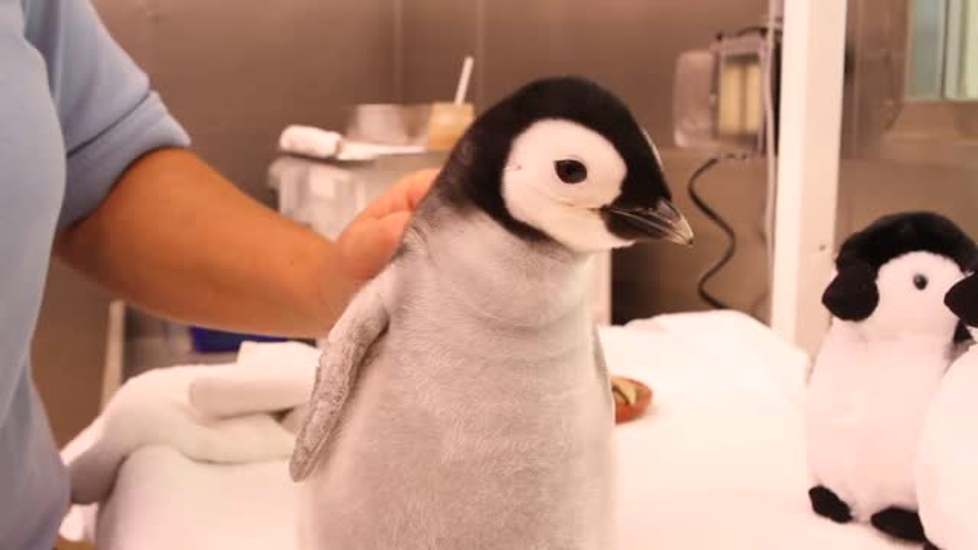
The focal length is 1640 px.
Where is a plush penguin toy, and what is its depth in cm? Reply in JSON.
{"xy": [882, 368], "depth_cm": 81.4}
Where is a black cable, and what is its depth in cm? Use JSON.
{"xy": [718, 223], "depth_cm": 157.3}
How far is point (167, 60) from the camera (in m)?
2.10
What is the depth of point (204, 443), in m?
0.97
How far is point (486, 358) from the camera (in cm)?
63.9
